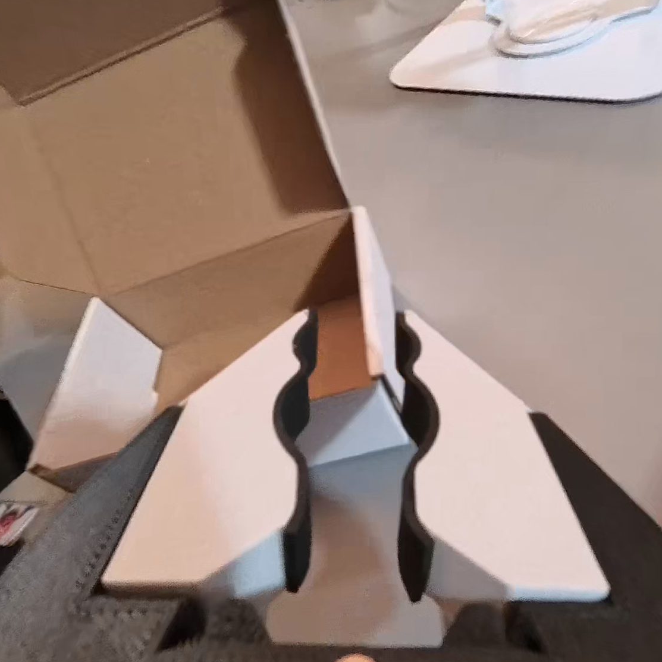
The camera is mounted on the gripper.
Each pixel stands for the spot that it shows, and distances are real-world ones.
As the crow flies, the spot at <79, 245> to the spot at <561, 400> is 25 cm.
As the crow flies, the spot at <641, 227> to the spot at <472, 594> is 23 cm.
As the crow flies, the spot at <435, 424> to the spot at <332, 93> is 43 cm.
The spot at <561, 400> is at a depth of 19 cm.
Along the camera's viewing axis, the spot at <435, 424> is 9 cm out.
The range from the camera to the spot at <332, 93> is 45 cm.
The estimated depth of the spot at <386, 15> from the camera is 52 cm.
